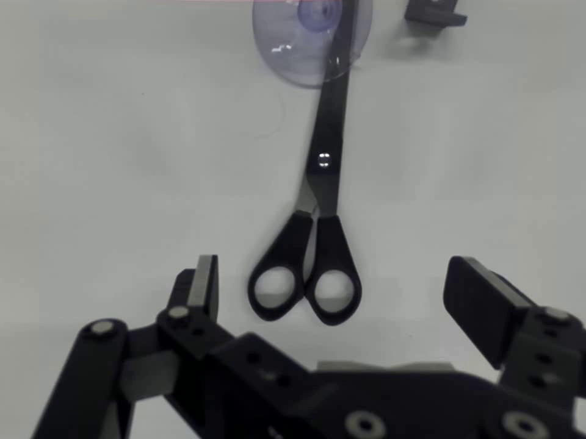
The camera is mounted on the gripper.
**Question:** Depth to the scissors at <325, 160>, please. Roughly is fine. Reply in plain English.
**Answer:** Measured from the camera, the scissors at <325, 160> is 17 centimeters away.

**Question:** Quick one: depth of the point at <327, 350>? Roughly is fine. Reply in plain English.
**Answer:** The point at <327, 350> lies at roughly 21 centimeters from the camera.

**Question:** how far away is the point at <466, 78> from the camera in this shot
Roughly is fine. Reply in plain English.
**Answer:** Relative to the camera, the point at <466, 78> sits at a depth of 17 centimeters.

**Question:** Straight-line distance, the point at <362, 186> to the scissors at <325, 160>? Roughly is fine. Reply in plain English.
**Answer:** The distance separating the point at <362, 186> and the scissors at <325, 160> is roughly 2 centimeters.

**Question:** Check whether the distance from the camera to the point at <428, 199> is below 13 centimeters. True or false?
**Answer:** false

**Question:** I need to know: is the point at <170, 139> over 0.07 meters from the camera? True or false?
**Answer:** true

